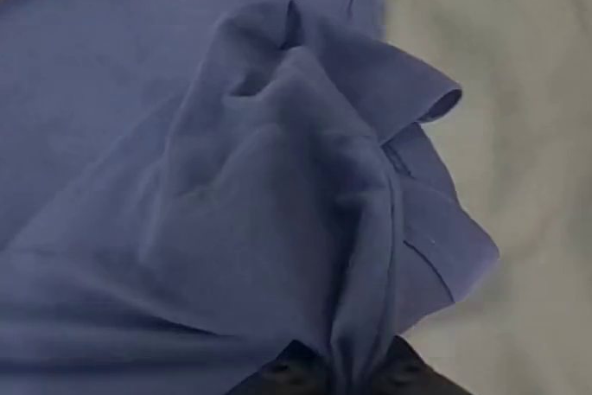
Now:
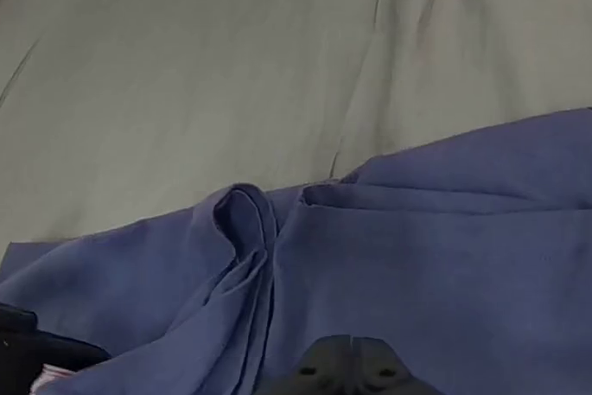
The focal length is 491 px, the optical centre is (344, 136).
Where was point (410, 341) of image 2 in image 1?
out of view
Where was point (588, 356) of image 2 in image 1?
out of view
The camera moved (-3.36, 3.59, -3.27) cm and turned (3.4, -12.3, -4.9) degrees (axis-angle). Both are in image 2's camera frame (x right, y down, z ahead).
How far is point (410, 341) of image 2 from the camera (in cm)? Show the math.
Match in image 1: out of view, so can't triangulate
Depth by eye ~ 17.4 cm
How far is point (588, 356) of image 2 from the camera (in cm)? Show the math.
Match in image 1: out of view, so can't triangulate
Depth by eye ~ 14.7 cm
